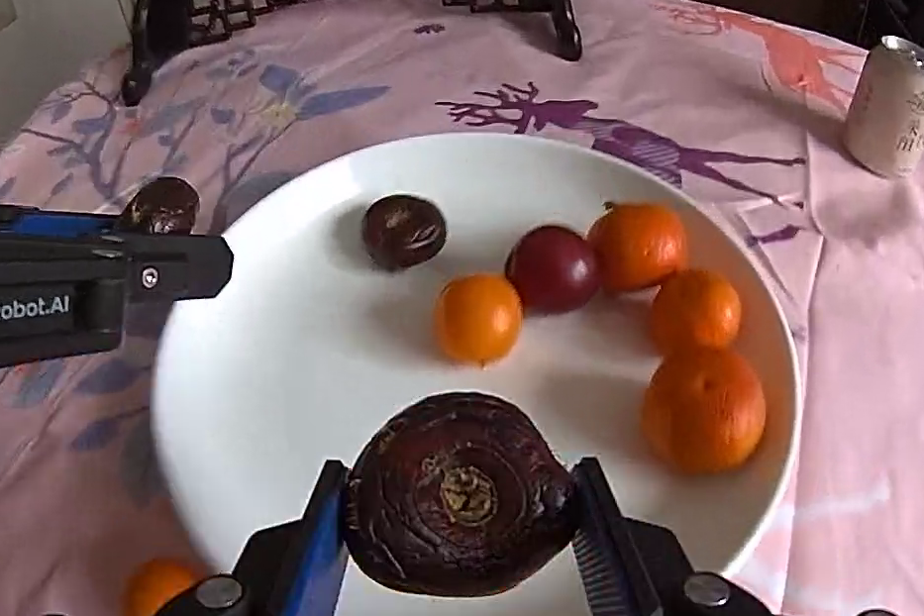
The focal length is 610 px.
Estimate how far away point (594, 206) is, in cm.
29.5
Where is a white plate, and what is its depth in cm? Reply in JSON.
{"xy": [278, 374], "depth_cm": 25.0}
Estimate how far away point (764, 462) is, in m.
0.193
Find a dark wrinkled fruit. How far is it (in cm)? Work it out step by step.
Position in the image: (461, 499)
Edge pixels: (360, 568), (543, 439)
Apparent size = sqrt((543 - 360)^2 + (568 - 439)^2) = 224 px
Actual size: about 4.1 cm
Distance from the camera = focal length * actual size / apparent size = 610 * 4.1 / 224 = 11.2 cm
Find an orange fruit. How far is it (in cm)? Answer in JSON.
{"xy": [702, 415], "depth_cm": 19.3}
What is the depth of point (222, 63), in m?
0.459
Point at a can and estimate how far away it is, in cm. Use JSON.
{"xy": [900, 93], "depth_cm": 30.3}
